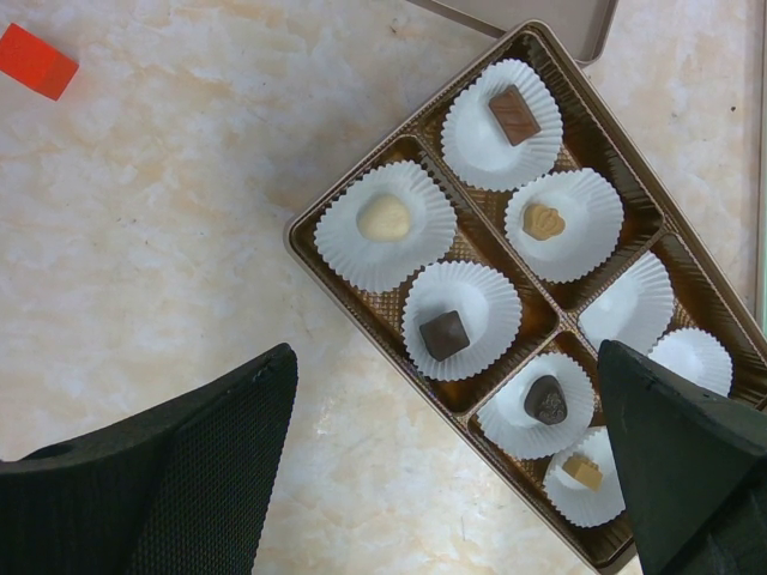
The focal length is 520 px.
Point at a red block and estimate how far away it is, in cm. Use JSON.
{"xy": [24, 56], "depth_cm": 27.0}
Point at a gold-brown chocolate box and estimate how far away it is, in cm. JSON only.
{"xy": [598, 149], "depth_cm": 34.1}
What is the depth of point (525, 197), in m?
0.35
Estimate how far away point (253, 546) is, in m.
0.12
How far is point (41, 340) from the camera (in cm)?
30.8
